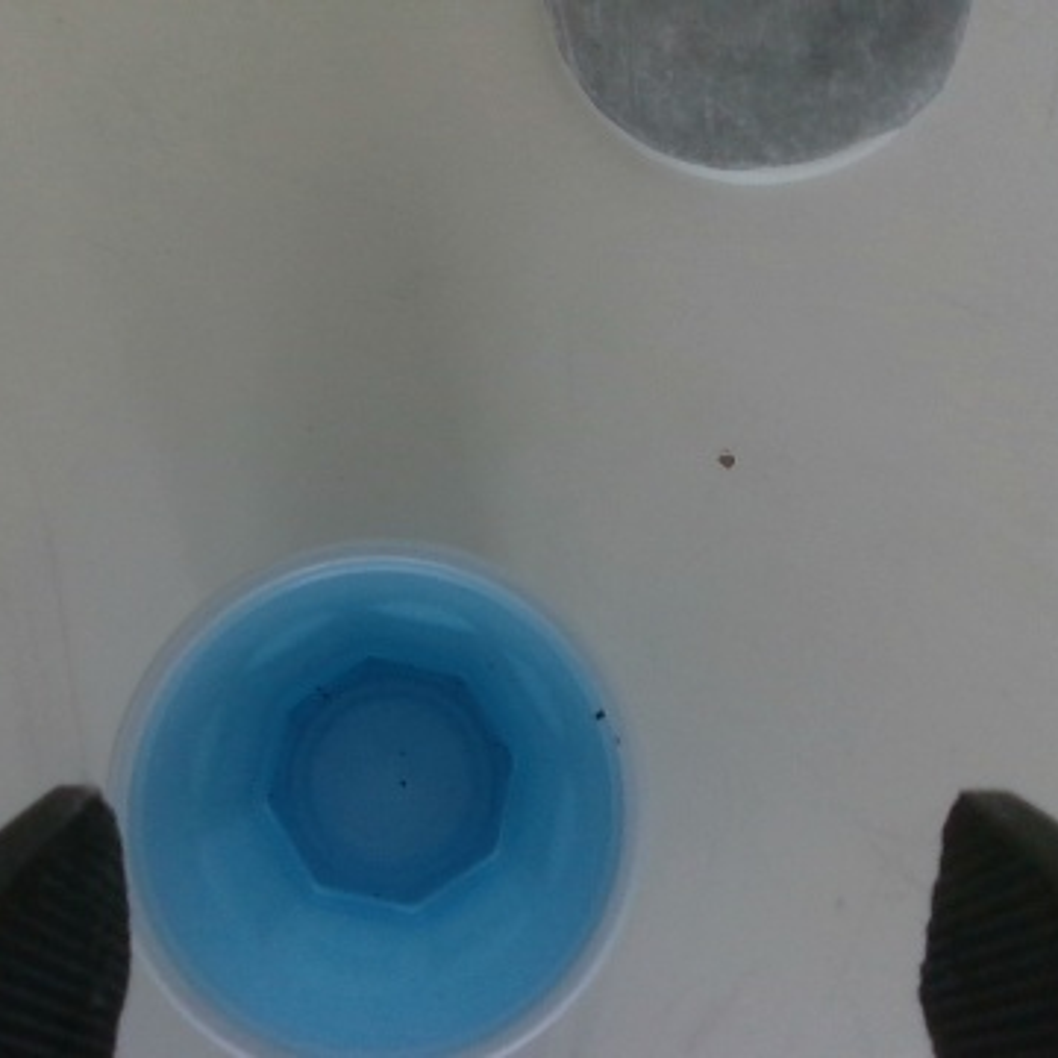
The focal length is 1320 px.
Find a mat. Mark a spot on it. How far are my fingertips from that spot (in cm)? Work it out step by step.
Where the fingertips would meet: pixel (523, 894), depth ≈ 11.9 cm
Mat: pixel (759, 72), depth ≈ 26.3 cm
Forward = object depth - fingertip depth = 26.3 - 11.9 = 14.4 cm
Right of the fingertips ≈ 5.5 cm
Down from the fingertips ≈ -12.4 cm
Distance = √(forward² + right² + down²) = √(14.4² + 5.5² + (-12.4)²) = 19.8 cm
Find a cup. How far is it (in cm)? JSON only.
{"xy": [377, 794], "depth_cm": 24.5}
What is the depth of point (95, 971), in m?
0.110
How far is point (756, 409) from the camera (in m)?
0.260
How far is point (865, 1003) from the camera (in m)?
0.244
